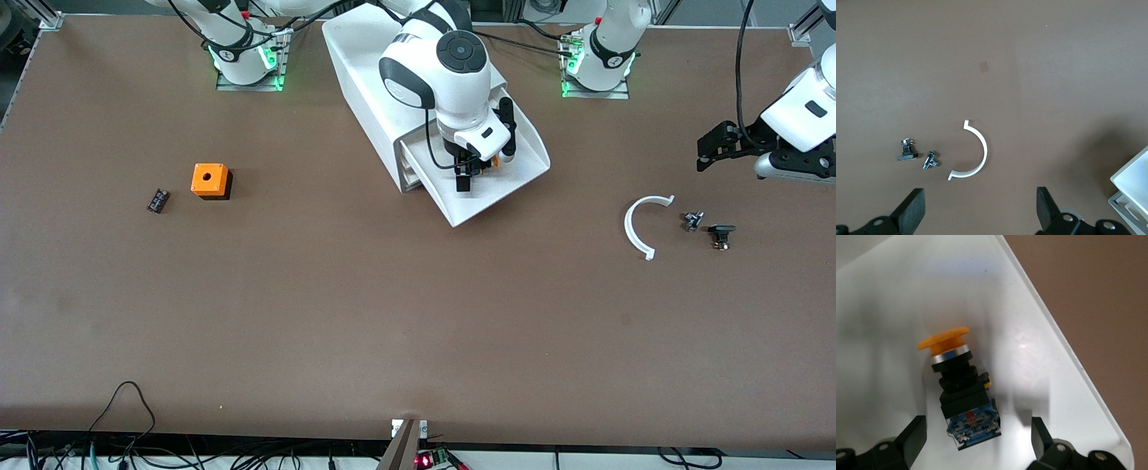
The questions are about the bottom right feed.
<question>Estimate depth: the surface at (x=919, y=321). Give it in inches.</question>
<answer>6.0 inches</answer>
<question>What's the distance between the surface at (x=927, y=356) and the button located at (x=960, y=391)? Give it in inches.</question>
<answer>1.8 inches</answer>
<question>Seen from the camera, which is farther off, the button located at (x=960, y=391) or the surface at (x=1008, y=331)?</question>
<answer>The surface at (x=1008, y=331)</answer>
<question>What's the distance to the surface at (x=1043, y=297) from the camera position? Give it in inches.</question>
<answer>14.1 inches</answer>
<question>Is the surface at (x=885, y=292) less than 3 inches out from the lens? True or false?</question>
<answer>False</answer>
